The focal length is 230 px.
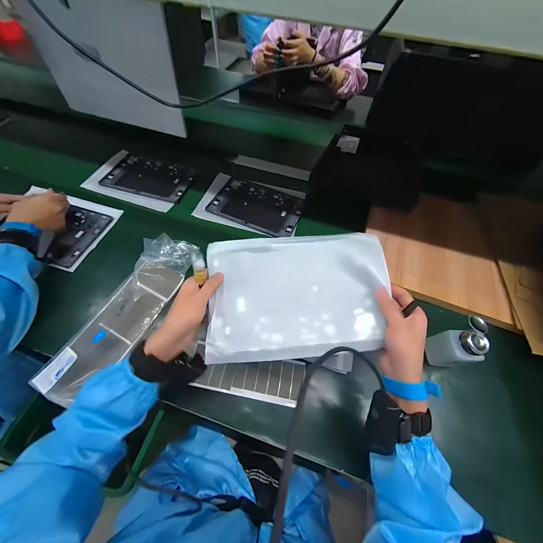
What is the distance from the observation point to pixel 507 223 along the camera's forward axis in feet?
1.866

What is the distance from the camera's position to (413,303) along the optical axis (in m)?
0.331

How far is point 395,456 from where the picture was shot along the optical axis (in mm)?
294

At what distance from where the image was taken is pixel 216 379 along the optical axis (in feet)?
1.439

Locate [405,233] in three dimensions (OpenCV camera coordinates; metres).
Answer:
(0.352, -0.100, 0.614)

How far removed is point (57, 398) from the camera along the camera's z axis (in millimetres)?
398

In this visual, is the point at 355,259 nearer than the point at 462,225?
Yes

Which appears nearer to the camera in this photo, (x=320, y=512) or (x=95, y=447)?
(x=95, y=447)

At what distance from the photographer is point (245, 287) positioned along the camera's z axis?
0.366 meters

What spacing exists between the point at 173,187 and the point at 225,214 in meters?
0.194

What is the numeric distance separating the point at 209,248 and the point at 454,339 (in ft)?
1.493

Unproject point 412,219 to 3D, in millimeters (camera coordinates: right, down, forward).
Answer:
(387, -142, 638)

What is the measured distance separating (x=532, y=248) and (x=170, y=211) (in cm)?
87.9

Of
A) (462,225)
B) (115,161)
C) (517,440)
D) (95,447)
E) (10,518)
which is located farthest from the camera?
(115,161)

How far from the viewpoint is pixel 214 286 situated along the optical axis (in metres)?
0.359

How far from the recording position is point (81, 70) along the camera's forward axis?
0.634 meters

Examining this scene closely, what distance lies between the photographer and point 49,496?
0.257 meters

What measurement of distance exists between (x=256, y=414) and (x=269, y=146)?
77.1 cm

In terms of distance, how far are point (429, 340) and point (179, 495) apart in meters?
0.549

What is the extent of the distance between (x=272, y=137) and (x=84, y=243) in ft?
2.064

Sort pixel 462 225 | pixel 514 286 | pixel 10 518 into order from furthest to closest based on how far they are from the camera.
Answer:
pixel 462 225 > pixel 514 286 > pixel 10 518

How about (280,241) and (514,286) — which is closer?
(280,241)

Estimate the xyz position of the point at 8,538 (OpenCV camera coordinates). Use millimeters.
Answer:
(-243, 247, 216)
